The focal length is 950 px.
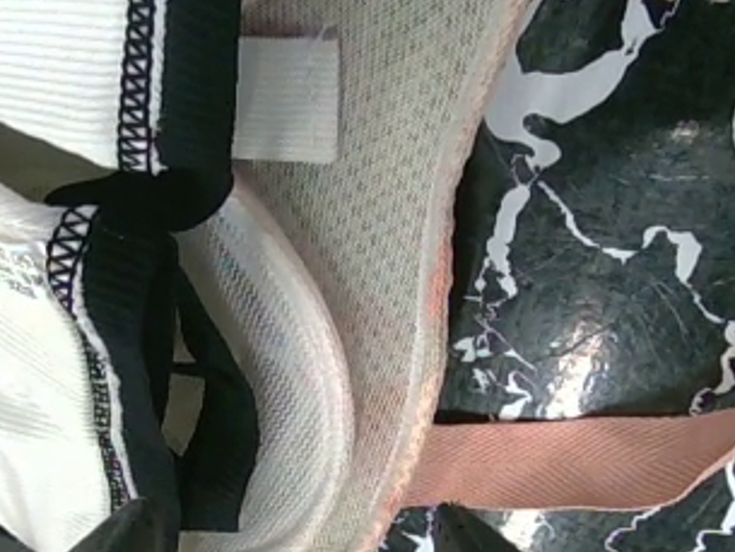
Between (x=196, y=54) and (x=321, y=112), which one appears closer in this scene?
(x=196, y=54)

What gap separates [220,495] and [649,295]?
0.10m

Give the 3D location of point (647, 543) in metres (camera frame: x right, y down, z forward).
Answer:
(0.067, 0.064, 0.224)

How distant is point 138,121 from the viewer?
14.1cm

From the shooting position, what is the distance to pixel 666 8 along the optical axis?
0.15 meters

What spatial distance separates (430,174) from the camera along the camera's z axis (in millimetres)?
160

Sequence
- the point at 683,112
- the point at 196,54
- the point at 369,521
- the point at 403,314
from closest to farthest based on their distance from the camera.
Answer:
the point at 196,54 < the point at 683,112 < the point at 403,314 < the point at 369,521

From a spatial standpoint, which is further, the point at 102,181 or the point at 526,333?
the point at 526,333

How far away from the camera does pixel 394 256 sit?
17.5 cm

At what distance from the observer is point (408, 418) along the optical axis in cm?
19.1

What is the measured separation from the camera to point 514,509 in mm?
212

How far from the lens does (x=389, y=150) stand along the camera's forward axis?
0.16m

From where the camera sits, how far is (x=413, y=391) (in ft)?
0.62

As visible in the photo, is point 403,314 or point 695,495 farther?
point 695,495

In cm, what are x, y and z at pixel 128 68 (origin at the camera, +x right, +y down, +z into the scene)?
(-3.4, -2.9, 13.6)

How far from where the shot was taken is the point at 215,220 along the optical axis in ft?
0.57

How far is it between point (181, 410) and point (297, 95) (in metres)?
0.09

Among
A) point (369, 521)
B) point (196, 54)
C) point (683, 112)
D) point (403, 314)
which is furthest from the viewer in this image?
point (369, 521)

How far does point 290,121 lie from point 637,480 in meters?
0.10

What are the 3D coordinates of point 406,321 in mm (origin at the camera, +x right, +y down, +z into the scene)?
(7, 9, 181)

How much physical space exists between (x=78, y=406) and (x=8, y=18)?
0.08m

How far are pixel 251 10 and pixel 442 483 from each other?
0.389ft

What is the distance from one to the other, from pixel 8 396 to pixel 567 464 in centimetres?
12.5
